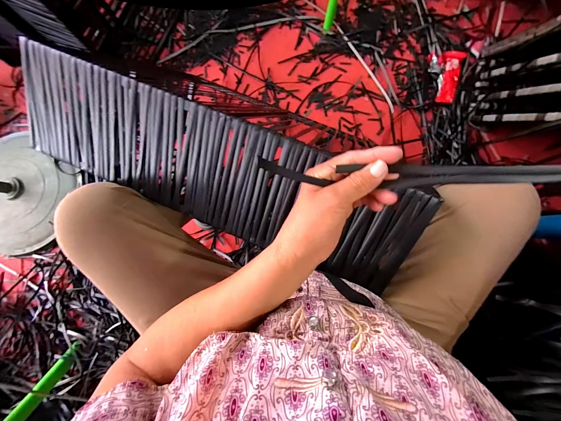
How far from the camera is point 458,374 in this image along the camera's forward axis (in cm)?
21.4

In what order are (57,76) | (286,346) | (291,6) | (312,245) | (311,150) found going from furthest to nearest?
(291,6)
(57,76)
(311,150)
(312,245)
(286,346)

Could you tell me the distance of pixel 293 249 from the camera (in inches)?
9.39

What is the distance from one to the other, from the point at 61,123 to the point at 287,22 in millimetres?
908

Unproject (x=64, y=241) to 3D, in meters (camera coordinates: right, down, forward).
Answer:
(-0.306, 0.044, 0.352)

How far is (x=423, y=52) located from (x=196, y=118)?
3.243ft

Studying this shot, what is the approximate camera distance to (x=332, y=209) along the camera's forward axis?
22.9 cm

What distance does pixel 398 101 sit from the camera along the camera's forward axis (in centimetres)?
90.3

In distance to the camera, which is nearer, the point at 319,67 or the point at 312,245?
the point at 312,245

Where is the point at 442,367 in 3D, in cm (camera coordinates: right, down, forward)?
(14.1, 13.7, 21.6)

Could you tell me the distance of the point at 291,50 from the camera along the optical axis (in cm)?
96.0

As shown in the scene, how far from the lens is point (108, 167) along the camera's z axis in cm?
44.6

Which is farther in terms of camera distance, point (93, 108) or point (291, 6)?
point (291, 6)

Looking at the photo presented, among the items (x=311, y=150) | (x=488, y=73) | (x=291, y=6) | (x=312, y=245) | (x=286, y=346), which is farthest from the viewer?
(x=291, y=6)

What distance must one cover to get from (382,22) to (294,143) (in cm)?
96.3

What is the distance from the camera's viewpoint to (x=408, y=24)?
0.972m

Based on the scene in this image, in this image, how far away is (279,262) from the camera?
24.1cm

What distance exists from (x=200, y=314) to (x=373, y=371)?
6.61 inches

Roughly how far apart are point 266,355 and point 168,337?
0.371 ft

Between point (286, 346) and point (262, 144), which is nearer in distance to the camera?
point (286, 346)

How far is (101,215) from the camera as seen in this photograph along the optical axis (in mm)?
362

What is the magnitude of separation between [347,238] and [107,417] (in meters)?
0.327

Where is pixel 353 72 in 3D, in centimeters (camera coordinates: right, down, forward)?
(27.6, -51.9, 93.8)
